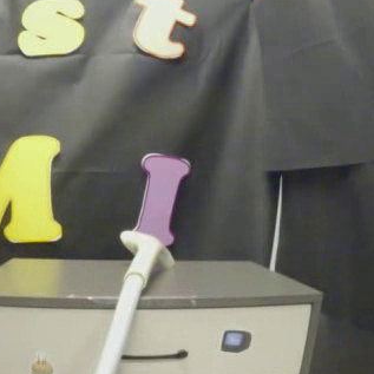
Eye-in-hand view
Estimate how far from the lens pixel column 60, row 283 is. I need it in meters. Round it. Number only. 0.53
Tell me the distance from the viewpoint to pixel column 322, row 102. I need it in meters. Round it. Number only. 0.88
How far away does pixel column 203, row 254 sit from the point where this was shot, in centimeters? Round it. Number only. 107
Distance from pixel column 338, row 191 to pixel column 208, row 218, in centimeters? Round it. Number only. 38
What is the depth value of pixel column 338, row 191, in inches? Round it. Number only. 34
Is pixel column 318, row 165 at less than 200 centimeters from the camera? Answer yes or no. Yes.
